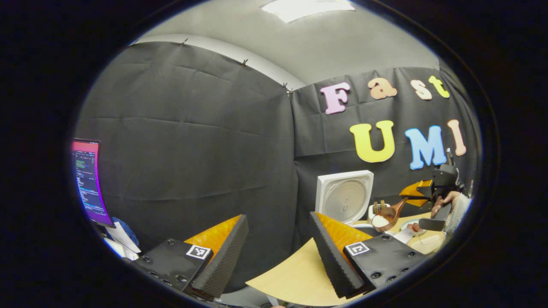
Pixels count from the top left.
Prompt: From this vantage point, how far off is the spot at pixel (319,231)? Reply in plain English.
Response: It's 0.103 metres away.

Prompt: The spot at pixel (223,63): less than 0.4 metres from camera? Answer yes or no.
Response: no

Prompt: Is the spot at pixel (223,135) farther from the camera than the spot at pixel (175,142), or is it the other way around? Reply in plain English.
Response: I think the spot at pixel (223,135).

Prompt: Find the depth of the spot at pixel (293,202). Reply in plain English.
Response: Roughly 1.159 metres.

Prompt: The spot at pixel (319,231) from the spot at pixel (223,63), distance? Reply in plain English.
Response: My estimate is 1.157 metres.

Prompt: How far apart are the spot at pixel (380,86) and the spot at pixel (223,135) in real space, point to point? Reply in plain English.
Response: 1.301 metres or so.

